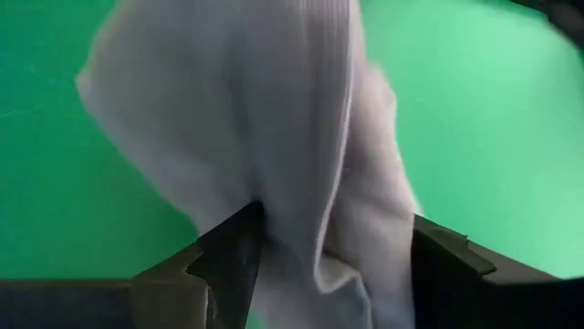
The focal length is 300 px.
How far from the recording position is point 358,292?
8.9 cm

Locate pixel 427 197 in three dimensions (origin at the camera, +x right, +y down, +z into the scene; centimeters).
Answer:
(12.1, 2.9, 27.1)

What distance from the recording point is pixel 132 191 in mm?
205

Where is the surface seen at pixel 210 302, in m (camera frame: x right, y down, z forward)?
(-0.017, 0.028, 0.060)

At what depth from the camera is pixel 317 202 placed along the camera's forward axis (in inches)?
3.57

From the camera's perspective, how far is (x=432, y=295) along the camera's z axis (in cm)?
7.5

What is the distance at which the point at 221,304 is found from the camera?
0.220ft

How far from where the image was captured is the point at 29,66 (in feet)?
0.722

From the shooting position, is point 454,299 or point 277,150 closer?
point 454,299

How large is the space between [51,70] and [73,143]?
65mm

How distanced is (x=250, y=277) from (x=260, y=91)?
56mm

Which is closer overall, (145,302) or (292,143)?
(145,302)

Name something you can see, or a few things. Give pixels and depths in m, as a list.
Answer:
- hanging towel (273, 109): 0.090 m

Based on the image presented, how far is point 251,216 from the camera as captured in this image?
9.4cm

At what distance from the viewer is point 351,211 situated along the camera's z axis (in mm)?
89

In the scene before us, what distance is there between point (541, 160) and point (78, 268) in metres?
0.434

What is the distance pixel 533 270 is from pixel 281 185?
0.067 metres
